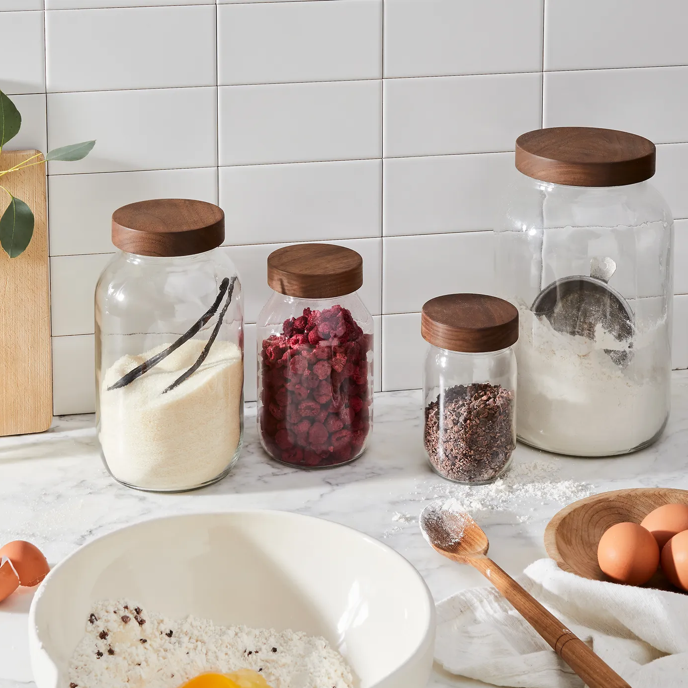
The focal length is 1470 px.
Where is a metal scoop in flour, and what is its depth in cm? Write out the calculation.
Pixel: (589, 307)
Opposite edges: (551, 284), (633, 334)
Apparent size = sqrt((633 - 551)^2 + (334 - 284)^2) = 96 px
True size ≈ 8.2 cm
Depth = focal length * true size / apparent size = 1470 * 8.2 / 96 = 125.6 cm
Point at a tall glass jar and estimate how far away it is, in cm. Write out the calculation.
Pixel: (589, 290)
Opposite edges: (580, 128), (596, 455)
Apparent size = sqrt((596 - 580)^2 + (455 - 128)^2) = 327 px
True size ≈ 28.4 cm
Depth = focal length * true size / apparent size = 1470 * 28.4 / 327 = 127.7 cm
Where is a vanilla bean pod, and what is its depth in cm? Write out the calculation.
Pixel: (175, 343)
Opposite edges: (108, 389), (236, 276)
Apparent size = sqrt((236 - 108)^2 + (389 - 276)^2) = 171 px
True size ≈ 14.2 cm
Depth = focal length * true size / apparent size = 1470 * 14.2 / 171 = 122.1 cm
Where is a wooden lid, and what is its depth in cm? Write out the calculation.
Pixel: (585, 156)
Opposite edges: (515, 152), (654, 159)
Apparent size = sqrt((654 - 515)^2 + (159 - 152)^2) = 139 px
True size ≈ 11.8 cm
Depth = focal length * true size / apparent size = 1470 * 11.8 / 139 = 124.8 cm
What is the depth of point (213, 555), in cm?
105.2
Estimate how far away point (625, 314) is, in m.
1.26
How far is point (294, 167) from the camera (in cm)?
134.3
